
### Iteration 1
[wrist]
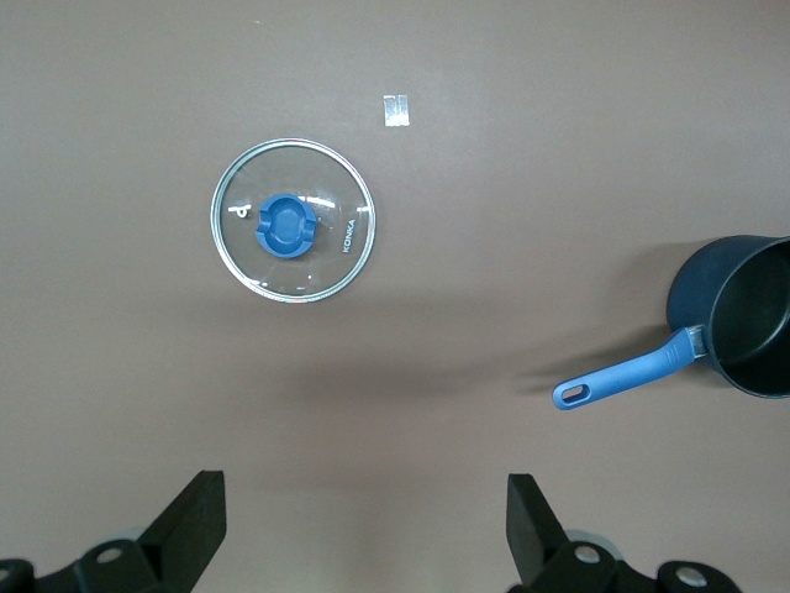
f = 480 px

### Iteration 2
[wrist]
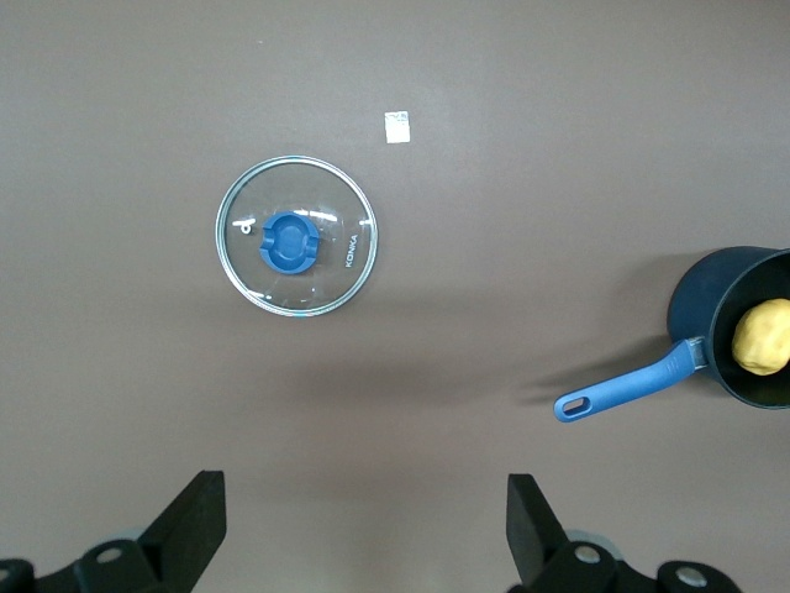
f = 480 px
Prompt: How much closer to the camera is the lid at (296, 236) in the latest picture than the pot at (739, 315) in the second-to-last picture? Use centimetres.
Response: 8.4 centimeters

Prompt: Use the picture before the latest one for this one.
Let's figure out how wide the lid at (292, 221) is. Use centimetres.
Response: approx. 17.0 centimeters

